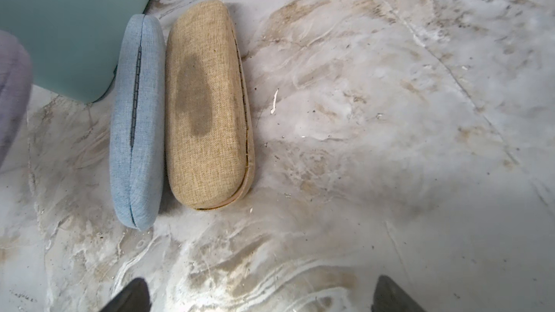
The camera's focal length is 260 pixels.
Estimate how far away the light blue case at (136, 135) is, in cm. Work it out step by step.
Physical span: about 15.1 cm
Opposite edges: (135, 228), (138, 14)
Span in pixels = sqrt((138 - 135)^2 + (228 - 14)^2) = 214 px
Distance = focal length * physical span / span in pixels = 260 * 15.1 / 214 = 18.3 cm
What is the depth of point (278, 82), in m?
0.199
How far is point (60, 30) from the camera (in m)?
0.219
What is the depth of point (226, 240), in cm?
18.0
